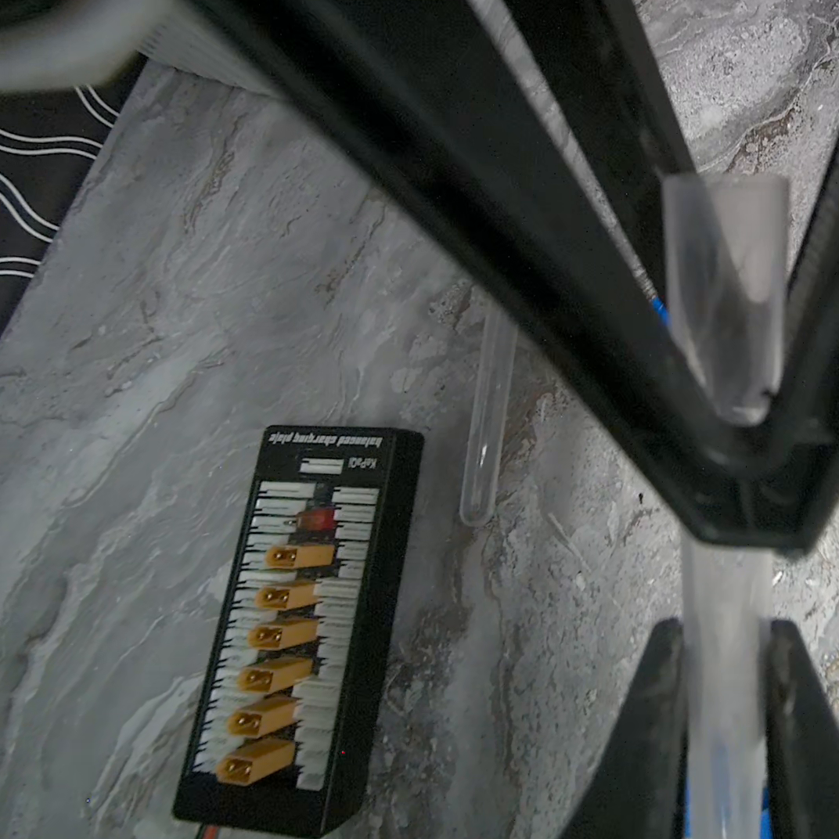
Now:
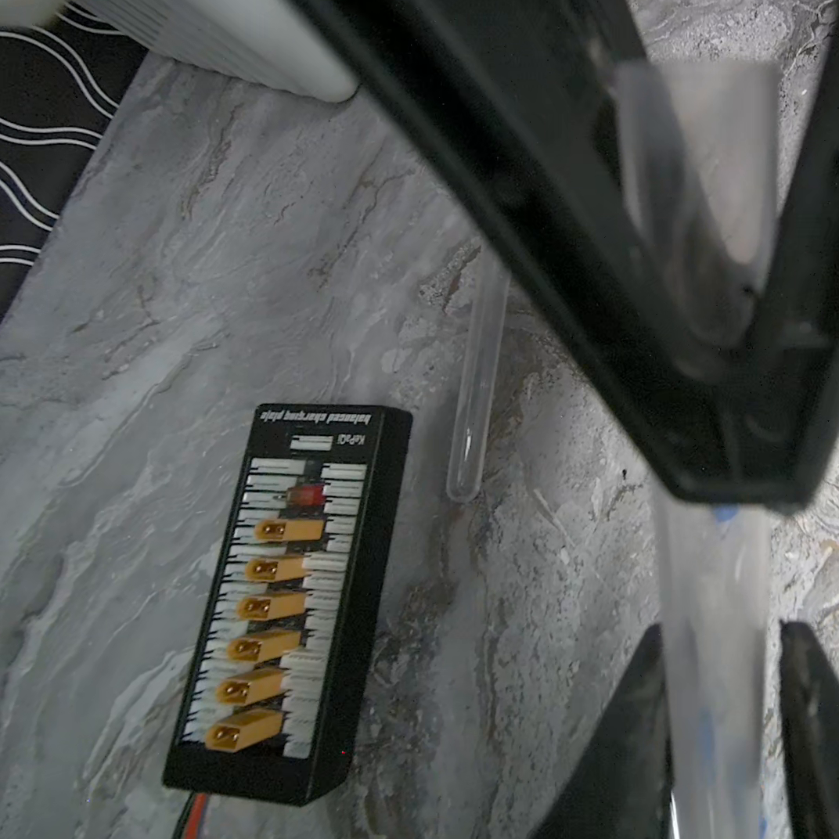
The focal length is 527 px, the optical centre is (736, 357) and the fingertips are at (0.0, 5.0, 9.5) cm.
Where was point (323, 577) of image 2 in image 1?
[335, 605]
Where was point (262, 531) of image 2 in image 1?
[272, 558]
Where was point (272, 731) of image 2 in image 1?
[285, 762]
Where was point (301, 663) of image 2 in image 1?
[313, 692]
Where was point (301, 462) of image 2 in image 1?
[311, 486]
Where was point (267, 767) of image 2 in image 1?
[280, 800]
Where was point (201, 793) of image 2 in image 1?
[212, 825]
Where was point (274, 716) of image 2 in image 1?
[286, 747]
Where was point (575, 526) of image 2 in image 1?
[591, 551]
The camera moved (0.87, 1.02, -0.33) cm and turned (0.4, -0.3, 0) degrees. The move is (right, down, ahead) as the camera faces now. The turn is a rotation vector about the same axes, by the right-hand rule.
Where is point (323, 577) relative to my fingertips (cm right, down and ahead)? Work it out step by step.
Same point in image 1: (335, 605)
Lens distortion: small, but non-square pixels can throw off triangulation
Depth ≈ 21.8 cm
Right of the camera ≈ -17.1 cm
Down from the camera ≈ 8.6 cm
From the fingertips = (right, down, depth) - fingertips = (-17.1, 8.6, 21.8) - (0.0, 5.0, 9.5) = (-17.1, 3.6, 12.3) cm
Between the fingers? no
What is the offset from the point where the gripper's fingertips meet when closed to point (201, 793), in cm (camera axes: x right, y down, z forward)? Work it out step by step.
Same point in image 1: (212, 825)
Lens distortion: small
Without the rotation = (212, 825) rotated by (-0.4, 0.3, 0) degrees = (214, 829)
Parallax in y = 829 - 793 = 36 px
Pixels from centre = 829 - 357 = 472 px
Depth = (focal length · move down - pixels from centre · move ahead) / parallax = (527 · 1.02 - 472 · (-0.33)) / 36 = (537.54 - (-155.76)) / 36 = 693.3 / 36 = 19.3 cm
Right of the camera ≈ -19.6 cm
Down from the camera ≈ 15.0 cm
From the fingertips = (right, down, depth) - fingertips = (-19.6, 15.0, 19.3) - (0.0, 5.0, 9.5) = (-19.6, 10.0, 9.8) cm
Between the fingers? no
